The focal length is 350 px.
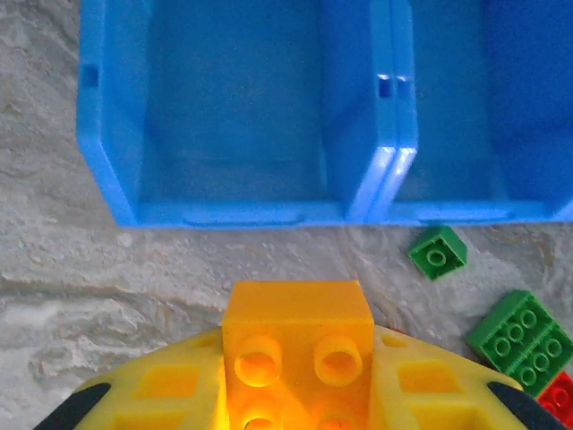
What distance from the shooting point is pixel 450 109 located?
304mm

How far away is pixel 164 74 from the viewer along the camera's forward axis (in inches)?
10.62

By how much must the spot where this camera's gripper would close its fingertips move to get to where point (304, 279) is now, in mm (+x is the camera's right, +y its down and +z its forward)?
(10, 15, 185)

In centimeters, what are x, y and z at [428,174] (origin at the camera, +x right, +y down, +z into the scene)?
(11.6, -3.5, 29.6)

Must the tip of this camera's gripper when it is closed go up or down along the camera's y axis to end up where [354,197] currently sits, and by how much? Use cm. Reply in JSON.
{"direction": "up", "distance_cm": 4.6}

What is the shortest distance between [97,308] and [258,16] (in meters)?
0.260

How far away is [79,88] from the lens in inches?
6.21

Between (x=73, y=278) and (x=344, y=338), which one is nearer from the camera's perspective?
(x=344, y=338)

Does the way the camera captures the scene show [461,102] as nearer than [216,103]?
No

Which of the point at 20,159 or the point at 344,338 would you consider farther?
the point at 20,159

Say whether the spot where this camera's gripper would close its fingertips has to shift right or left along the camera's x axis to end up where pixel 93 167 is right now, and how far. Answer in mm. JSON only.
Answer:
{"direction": "left", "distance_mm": 96}

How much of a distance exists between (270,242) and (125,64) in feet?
0.504

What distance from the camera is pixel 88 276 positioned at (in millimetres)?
255

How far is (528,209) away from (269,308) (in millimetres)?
243

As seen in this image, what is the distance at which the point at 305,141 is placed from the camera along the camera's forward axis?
0.928ft

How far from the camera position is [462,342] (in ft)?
0.958

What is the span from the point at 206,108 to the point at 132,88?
0.253ft

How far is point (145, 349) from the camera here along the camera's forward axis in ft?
0.843

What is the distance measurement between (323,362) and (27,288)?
26.1 centimetres

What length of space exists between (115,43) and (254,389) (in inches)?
7.08

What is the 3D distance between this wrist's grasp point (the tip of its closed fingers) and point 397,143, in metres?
0.122

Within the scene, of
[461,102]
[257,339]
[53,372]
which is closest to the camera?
[257,339]

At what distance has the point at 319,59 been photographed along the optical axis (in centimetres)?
29.0

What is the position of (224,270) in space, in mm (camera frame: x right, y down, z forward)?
(-51, 42, 270)

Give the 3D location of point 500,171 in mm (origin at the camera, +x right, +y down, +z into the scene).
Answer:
(179, -38, 298)

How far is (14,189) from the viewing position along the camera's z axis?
0.831 feet

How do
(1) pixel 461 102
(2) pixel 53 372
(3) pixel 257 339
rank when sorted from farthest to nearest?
(1) pixel 461 102 > (2) pixel 53 372 > (3) pixel 257 339
